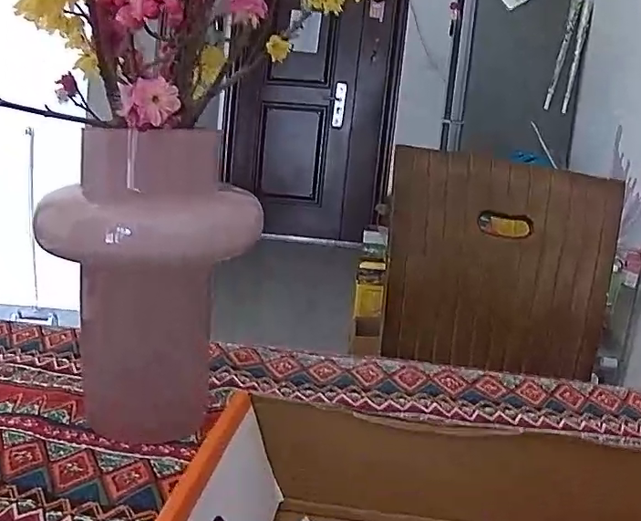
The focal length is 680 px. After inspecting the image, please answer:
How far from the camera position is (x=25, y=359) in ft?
1.790

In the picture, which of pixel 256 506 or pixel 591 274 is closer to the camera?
pixel 256 506

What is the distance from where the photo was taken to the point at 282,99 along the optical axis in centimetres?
466.1

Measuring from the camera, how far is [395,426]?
34.1cm

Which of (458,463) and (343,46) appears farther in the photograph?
(343,46)

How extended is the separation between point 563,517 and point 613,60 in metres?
2.494

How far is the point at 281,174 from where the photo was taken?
4737 millimetres

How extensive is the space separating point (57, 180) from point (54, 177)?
2.0 centimetres

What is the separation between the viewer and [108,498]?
355mm

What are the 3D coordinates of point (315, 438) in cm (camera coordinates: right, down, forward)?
(-0.3, 9.3, 34.9)

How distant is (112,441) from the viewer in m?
0.423

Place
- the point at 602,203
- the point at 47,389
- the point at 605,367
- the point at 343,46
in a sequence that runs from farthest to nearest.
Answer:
1. the point at 343,46
2. the point at 605,367
3. the point at 602,203
4. the point at 47,389

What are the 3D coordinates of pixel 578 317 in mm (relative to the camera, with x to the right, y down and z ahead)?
(437, 88, 1100)

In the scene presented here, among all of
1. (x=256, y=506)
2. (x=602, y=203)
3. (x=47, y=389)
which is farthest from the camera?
(x=602, y=203)

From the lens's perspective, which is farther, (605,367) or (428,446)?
(605,367)

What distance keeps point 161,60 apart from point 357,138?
4.386 meters

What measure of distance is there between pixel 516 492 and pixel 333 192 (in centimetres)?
441.0

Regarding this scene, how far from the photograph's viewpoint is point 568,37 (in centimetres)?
277.7

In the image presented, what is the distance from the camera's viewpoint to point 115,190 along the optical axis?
0.397 meters

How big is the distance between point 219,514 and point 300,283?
341.3 centimetres

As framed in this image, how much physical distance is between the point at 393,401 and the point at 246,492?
0.233m

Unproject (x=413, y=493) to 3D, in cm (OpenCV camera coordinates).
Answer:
(4.9, 12.3, 34.6)

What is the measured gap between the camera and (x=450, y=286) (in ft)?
3.695
